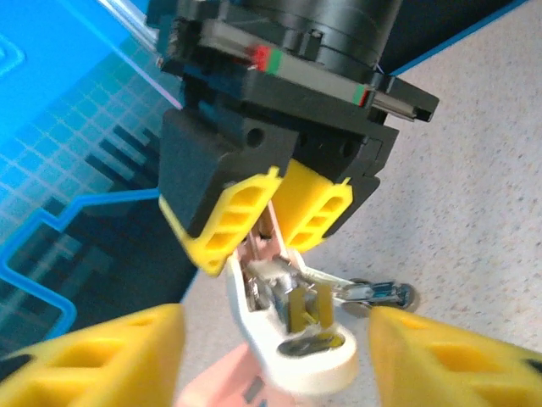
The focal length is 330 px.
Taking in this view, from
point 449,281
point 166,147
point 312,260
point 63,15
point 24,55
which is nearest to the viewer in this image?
point 166,147

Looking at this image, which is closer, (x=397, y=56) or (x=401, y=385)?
(x=401, y=385)

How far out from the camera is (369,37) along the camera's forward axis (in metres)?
0.103

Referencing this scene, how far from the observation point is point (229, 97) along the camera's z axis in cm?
10.1

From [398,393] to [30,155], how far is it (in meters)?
0.675

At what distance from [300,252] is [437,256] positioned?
19.5 cm

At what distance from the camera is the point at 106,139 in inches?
25.70

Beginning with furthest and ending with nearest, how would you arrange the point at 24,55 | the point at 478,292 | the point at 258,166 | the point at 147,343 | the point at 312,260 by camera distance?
the point at 24,55 > the point at 312,260 > the point at 478,292 > the point at 258,166 > the point at 147,343

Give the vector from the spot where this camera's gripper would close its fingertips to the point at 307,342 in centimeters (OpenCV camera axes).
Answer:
(0.9, 0.5, 0.1)

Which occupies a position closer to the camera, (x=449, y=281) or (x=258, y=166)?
(x=258, y=166)

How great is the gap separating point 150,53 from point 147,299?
21.55 inches

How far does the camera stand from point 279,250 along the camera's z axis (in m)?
0.136

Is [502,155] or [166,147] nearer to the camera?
[166,147]

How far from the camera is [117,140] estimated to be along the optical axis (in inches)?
26.26

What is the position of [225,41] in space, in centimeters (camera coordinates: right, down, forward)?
(-1.1, -4.1, 8.3)

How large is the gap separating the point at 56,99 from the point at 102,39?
0.179 meters

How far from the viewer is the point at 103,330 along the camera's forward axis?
7.3 centimetres

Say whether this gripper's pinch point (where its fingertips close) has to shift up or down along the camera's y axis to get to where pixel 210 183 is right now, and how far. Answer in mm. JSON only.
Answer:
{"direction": "up", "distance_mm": 40}

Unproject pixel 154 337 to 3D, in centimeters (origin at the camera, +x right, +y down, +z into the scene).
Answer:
(-2.6, 3.0, 7.3)

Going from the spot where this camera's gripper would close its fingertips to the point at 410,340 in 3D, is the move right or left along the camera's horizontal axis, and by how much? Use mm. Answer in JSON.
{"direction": "right", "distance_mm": 28}

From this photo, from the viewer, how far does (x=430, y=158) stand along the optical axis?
0.379m

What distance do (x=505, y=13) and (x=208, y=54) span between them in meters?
0.548

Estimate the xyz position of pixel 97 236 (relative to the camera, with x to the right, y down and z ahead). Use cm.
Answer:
(-31.8, 6.2, 60.2)

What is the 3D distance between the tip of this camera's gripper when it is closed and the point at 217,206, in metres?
0.040

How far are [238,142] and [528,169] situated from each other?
0.295m

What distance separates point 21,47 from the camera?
593 mm

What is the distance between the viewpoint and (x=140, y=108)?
0.714 meters
